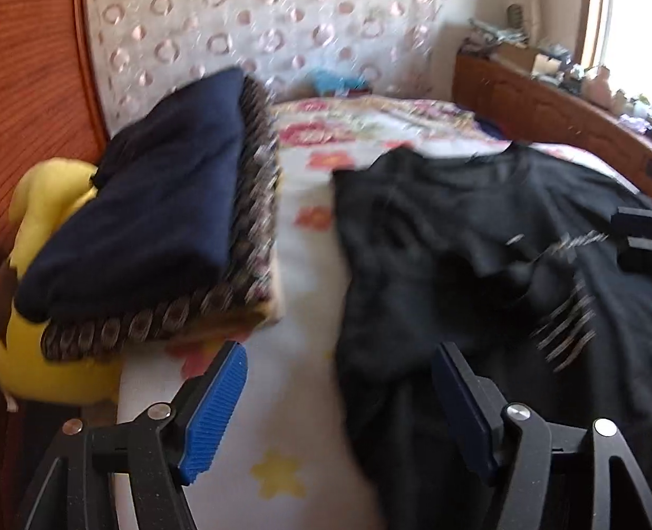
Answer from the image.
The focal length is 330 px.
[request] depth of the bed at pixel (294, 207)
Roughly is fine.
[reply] about 1 foot
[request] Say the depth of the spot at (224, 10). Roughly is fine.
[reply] about 4 feet
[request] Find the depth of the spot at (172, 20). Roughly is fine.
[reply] about 4 feet
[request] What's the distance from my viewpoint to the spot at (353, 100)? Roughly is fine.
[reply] about 4 feet
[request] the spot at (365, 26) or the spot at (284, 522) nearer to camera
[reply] the spot at (284, 522)
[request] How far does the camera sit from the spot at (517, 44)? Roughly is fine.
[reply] about 4 feet
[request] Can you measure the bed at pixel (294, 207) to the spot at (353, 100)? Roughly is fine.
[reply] about 4 feet
